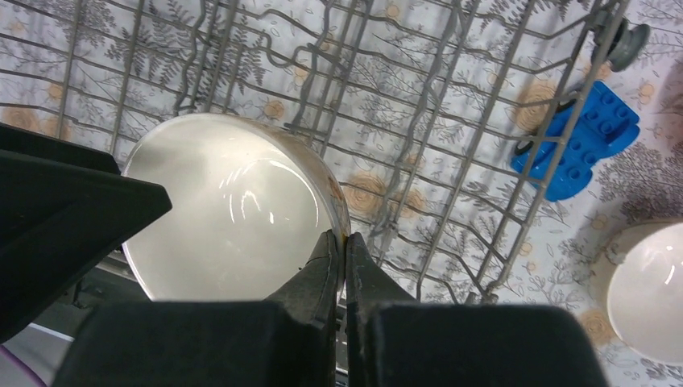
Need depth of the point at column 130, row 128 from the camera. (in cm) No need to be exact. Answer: 34 centimetres.
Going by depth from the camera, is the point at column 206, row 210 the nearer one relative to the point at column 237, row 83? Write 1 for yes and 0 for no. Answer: 1
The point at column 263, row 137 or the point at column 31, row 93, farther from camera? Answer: The point at column 31, row 93.
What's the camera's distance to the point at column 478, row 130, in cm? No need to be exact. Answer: 30 centimetres.
